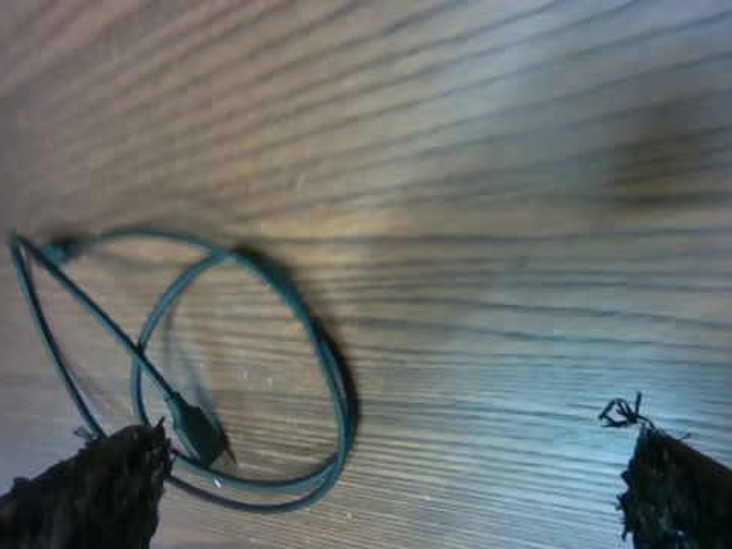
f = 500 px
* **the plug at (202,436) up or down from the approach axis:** down
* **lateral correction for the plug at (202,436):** left
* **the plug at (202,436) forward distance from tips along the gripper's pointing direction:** 3.9in
